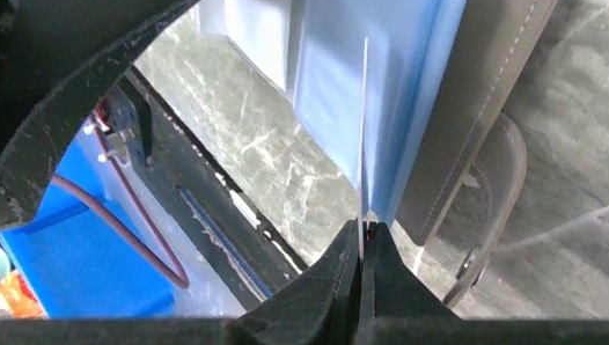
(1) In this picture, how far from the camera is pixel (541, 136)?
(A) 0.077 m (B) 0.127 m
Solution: B
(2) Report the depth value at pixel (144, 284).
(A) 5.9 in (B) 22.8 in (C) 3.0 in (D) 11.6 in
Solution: B
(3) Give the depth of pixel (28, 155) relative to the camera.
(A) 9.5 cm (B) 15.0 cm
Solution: B
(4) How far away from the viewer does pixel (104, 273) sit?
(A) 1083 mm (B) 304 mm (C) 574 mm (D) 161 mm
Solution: C
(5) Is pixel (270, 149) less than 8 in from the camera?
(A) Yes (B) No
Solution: B
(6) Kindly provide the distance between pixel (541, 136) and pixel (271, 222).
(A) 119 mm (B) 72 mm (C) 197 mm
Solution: C
